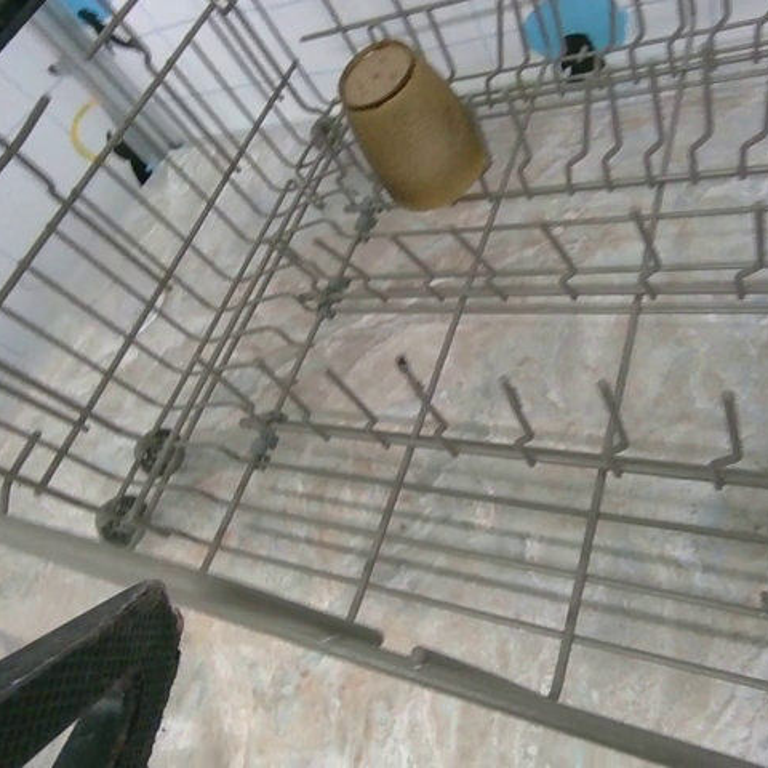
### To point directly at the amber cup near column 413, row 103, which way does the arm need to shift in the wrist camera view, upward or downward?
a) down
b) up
b

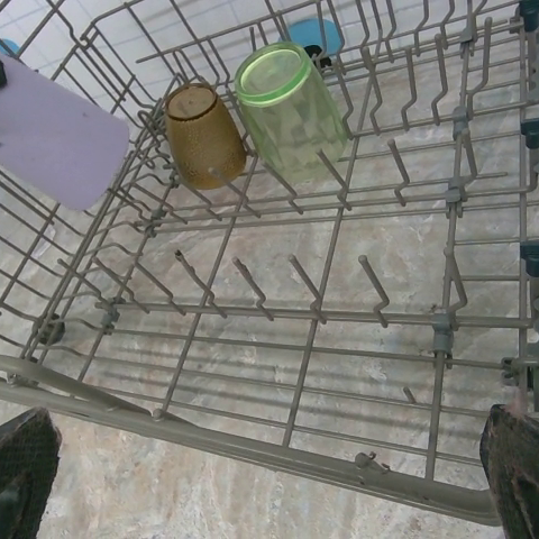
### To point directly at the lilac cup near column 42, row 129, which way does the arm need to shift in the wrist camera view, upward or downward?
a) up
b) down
a

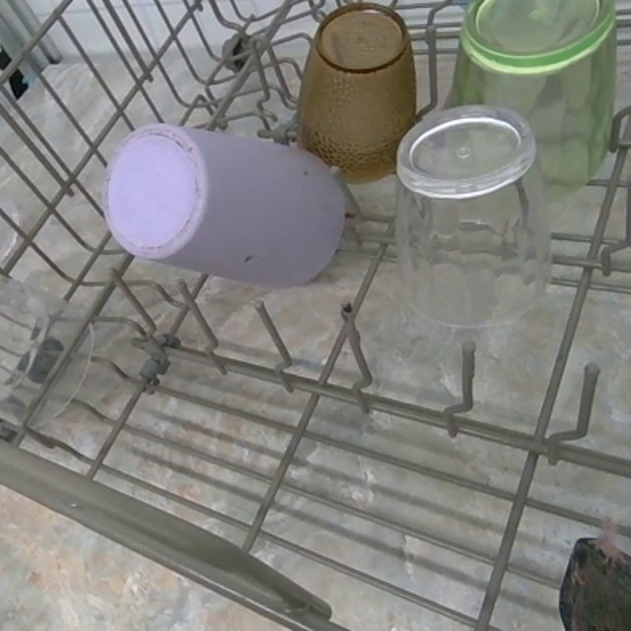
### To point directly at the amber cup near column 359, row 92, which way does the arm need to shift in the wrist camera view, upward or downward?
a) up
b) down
a

